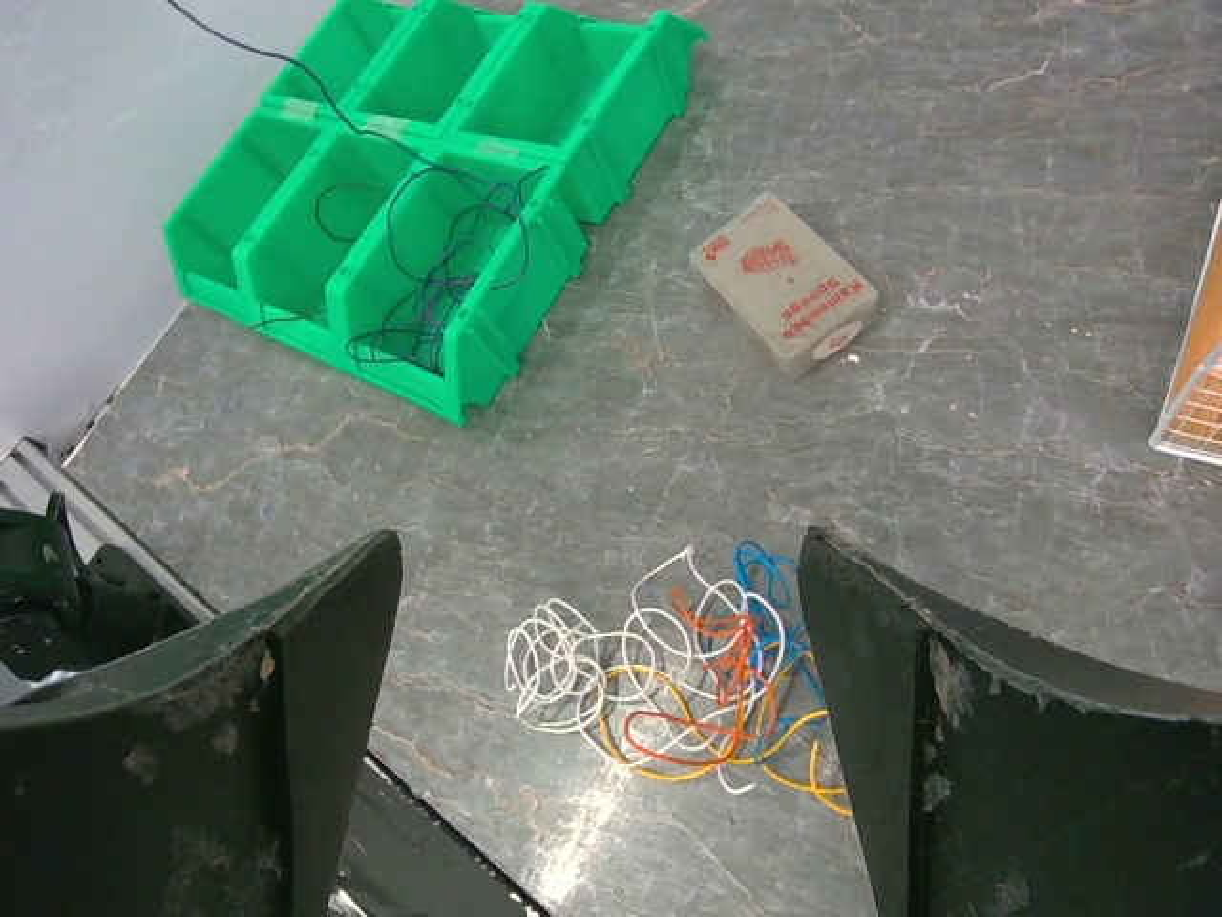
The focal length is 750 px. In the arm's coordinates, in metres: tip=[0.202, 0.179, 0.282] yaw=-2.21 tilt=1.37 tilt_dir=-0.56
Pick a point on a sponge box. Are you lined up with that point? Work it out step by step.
Sponge box: at (766, 262)
Where the gripper would land, going straight down: (789, 722)
Gap right in the picture ≈ 0.021 m, ignoring height (the point only appears left of the landing spot because of the viewpoint)
Gap up in the picture ≈ 0.266 m
Picture right, in the arm's axes = (cos(yaw), sin(yaw)) = (cos(-2.21), sin(-2.21)) = (-0.597, -0.803)
Picture up, in the arm's axes = (-sin(yaw), cos(yaw)) = (0.803, -0.597)
Move = gap right · picture right + gap up · picture up = 0.021 · (-0.597, -0.803) + 0.266 · (0.803, -0.597) = (0.201, -0.176) m
New position = tip + move = (0.202, 0.179) + (0.201, -0.176) = (0.403, 0.003) m
Distance to move = √(0.201² + (-0.176)²) = 0.267 m
Lined up (within 0.02 m)? 0.267 ≥ 0.02, so no
